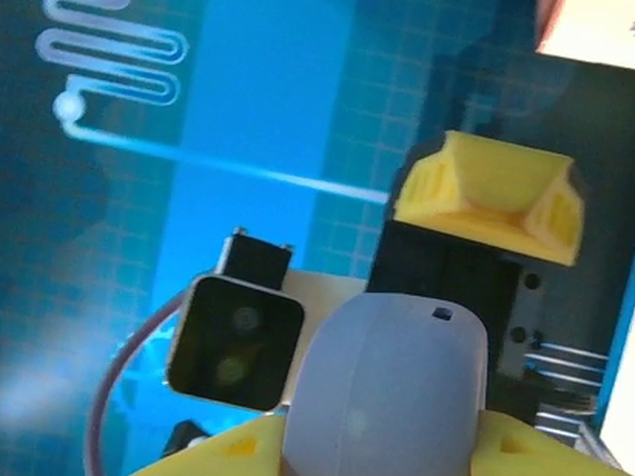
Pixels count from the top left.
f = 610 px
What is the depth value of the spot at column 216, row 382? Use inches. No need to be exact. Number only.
8
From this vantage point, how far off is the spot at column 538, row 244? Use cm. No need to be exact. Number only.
15
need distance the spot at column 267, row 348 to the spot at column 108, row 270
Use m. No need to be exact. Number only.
0.69
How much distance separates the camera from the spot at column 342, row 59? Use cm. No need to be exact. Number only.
77
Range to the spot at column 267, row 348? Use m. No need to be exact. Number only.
0.21
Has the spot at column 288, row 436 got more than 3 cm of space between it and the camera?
yes
